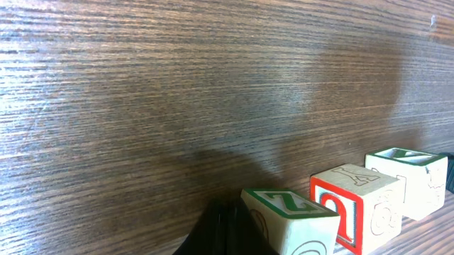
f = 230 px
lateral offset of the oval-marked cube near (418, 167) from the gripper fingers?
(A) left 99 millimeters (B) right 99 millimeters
B
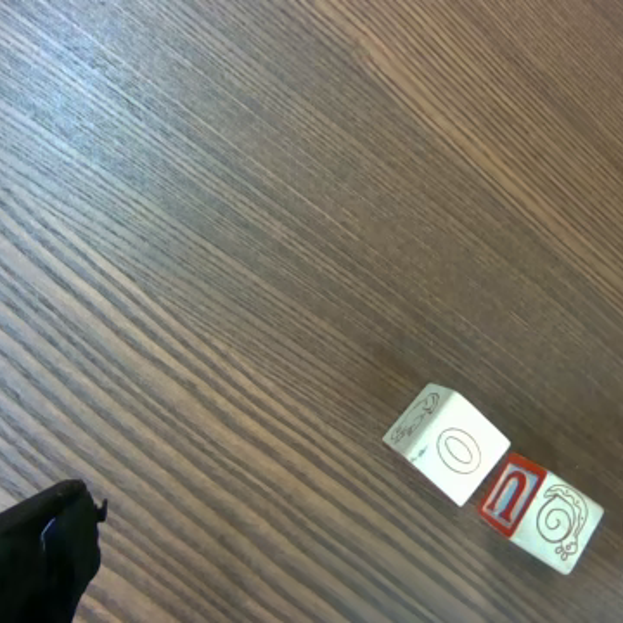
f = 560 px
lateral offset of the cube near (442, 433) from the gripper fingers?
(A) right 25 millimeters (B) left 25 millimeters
A
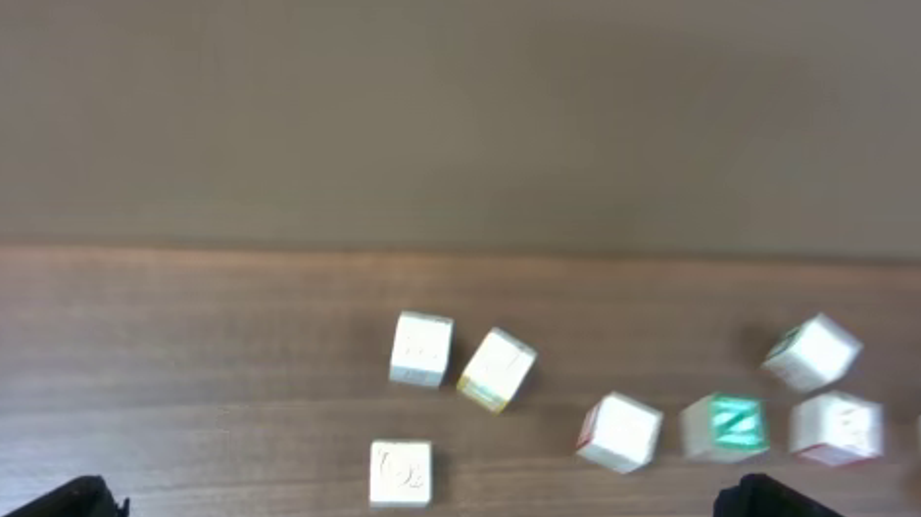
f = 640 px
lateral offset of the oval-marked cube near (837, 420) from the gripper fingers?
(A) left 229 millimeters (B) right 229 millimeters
B
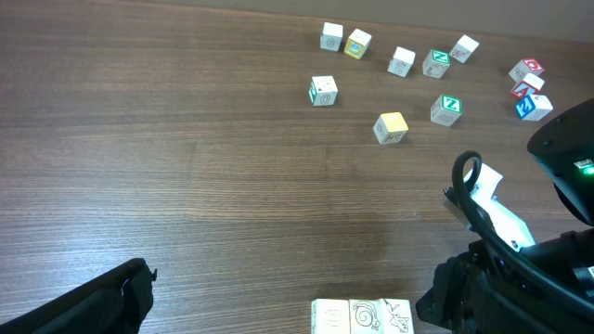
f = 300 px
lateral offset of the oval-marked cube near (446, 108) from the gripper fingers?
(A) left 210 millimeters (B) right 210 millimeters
B
